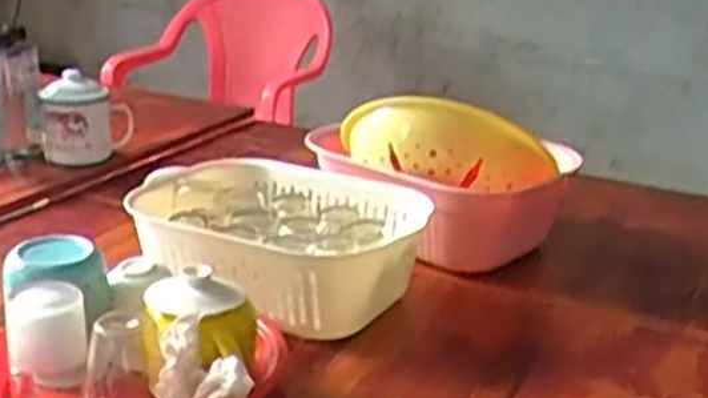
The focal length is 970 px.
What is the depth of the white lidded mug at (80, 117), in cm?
129.0
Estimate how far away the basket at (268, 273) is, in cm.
100.5
